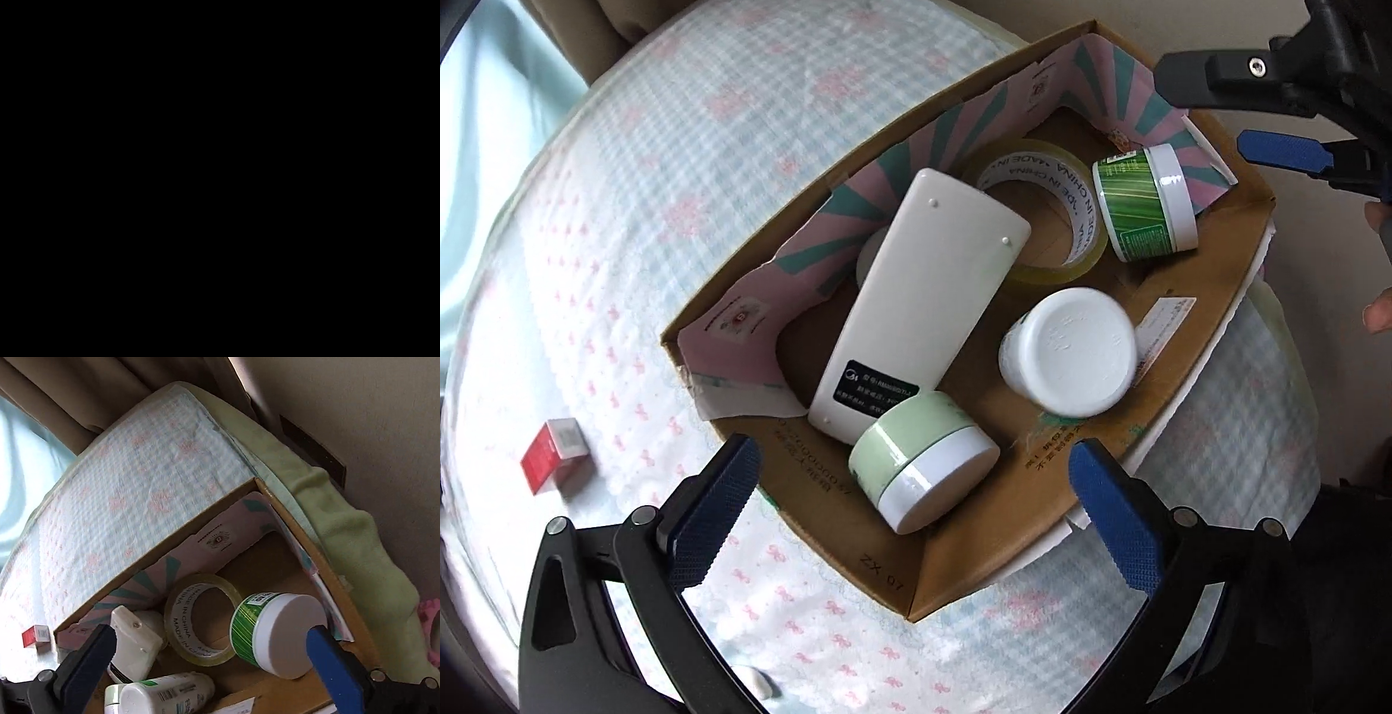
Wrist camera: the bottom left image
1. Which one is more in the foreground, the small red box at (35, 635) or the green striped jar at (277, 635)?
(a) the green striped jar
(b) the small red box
(a) the green striped jar
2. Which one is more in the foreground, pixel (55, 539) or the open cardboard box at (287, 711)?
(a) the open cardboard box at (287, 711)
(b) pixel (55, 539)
(a) the open cardboard box at (287, 711)
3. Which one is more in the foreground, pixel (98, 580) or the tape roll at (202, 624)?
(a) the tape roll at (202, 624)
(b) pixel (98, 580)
(a) the tape roll at (202, 624)
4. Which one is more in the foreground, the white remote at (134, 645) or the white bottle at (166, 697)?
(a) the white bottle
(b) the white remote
(a) the white bottle
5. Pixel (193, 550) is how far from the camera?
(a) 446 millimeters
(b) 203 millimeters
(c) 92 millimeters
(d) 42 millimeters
(b) 203 millimeters
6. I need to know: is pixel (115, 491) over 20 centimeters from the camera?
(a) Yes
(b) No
(a) Yes
